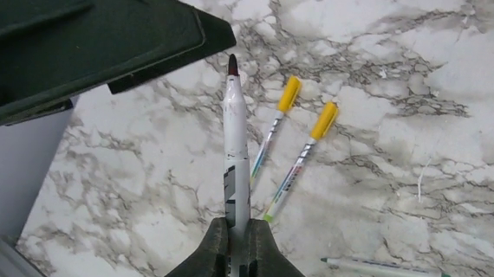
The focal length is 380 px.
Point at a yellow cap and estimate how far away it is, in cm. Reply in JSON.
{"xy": [285, 104], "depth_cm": 41.3}
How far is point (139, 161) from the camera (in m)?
0.51
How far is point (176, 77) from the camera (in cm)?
51.3
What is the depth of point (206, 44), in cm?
19.5
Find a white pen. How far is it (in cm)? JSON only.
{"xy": [385, 269], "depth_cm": 32.8}
